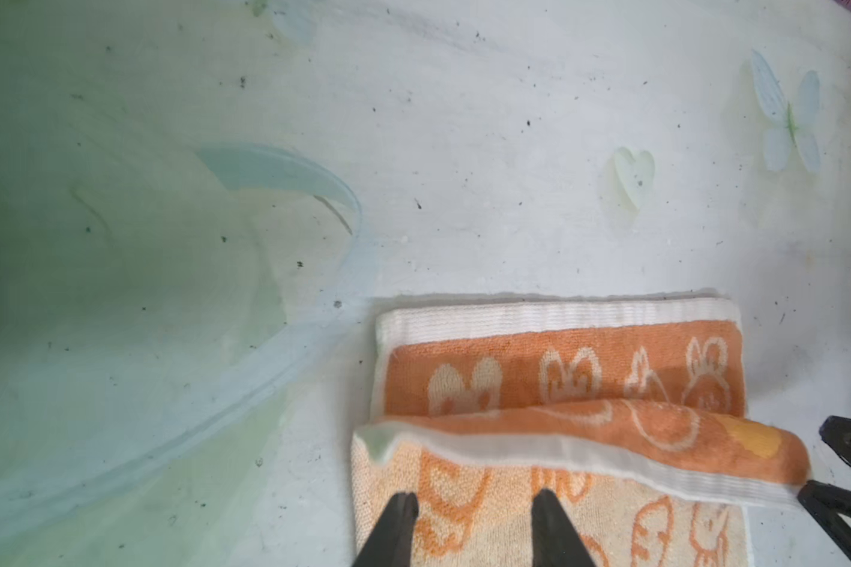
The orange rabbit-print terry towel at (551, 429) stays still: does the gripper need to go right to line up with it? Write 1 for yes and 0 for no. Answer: 1
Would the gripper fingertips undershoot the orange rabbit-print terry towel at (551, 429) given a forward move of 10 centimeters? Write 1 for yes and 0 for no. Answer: 0
